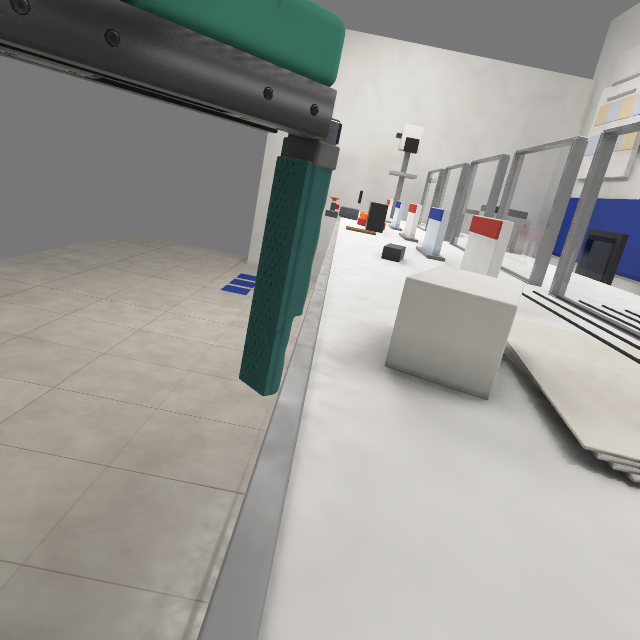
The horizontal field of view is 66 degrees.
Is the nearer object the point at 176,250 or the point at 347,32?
the point at 347,32

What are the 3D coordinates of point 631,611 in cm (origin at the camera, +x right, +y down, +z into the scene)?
(14.0, 13.1, 21.9)

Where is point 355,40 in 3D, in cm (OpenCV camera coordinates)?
(36.4, -286.4, 500.2)

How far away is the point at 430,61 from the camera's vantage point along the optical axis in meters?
5.016

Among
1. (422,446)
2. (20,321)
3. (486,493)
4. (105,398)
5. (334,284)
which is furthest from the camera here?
(20,321)

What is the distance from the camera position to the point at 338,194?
17.718 ft

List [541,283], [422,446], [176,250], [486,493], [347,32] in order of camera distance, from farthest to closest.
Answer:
[176,250], [347,32], [541,283], [422,446], [486,493]

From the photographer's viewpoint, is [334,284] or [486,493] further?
[334,284]

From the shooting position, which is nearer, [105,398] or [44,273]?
[105,398]

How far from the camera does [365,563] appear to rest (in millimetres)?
215

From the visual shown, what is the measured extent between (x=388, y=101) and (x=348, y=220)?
118.09 inches

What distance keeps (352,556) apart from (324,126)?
0.620 ft

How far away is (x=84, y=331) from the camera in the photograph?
275.0 centimetres

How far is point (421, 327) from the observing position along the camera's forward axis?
451mm

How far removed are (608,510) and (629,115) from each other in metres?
4.935

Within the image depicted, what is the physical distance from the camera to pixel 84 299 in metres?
3.293

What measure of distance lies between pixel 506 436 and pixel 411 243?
1.732 m

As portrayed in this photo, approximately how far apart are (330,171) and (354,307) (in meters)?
0.463

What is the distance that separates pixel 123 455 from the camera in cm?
172.1

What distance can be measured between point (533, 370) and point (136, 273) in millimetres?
4193

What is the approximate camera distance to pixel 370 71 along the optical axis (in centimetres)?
506.9

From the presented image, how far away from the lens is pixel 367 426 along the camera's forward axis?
343 millimetres

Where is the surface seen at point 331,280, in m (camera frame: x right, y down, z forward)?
(0.020, -0.069, 0.859)
